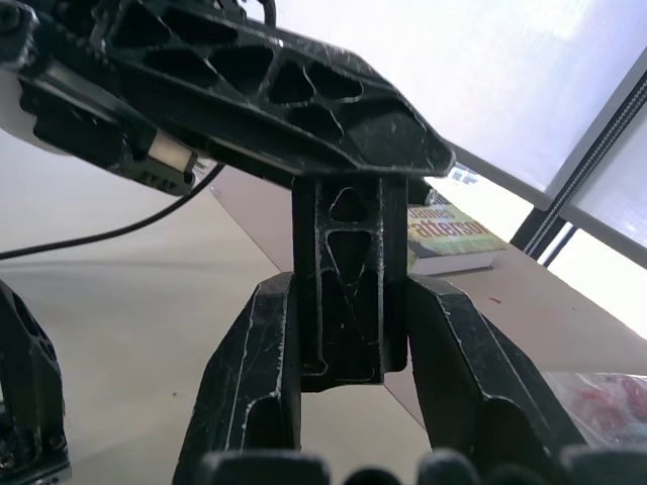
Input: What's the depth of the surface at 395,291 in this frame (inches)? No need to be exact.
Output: ~3 inches
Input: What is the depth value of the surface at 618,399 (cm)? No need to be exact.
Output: ~33 centimeters
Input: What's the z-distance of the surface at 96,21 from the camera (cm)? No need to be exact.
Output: ~8 centimeters
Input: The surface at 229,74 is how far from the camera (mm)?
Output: ~78 millimeters
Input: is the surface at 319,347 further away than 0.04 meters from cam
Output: yes
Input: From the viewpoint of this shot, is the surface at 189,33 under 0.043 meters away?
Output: no
